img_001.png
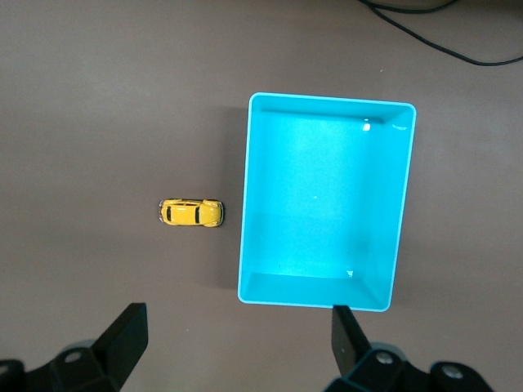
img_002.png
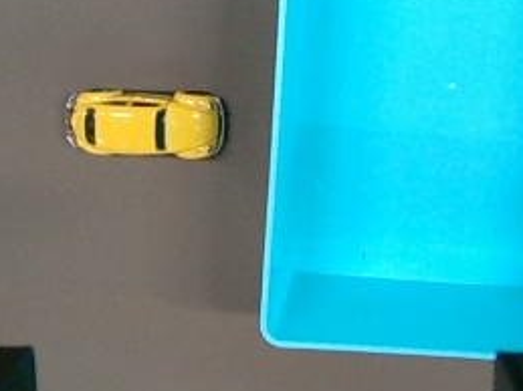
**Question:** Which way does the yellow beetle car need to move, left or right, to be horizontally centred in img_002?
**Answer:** right

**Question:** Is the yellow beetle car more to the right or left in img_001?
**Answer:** left

